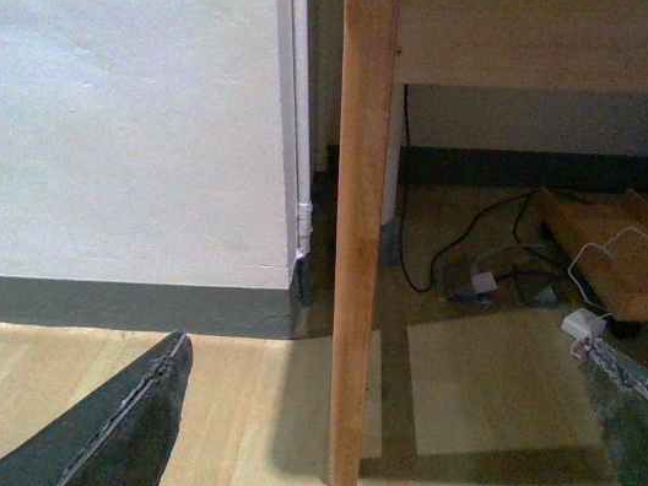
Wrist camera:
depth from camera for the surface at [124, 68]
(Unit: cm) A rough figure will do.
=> 67
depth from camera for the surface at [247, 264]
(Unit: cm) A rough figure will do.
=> 81
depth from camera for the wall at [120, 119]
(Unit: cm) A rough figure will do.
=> 70
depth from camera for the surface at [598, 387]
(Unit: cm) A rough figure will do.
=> 9
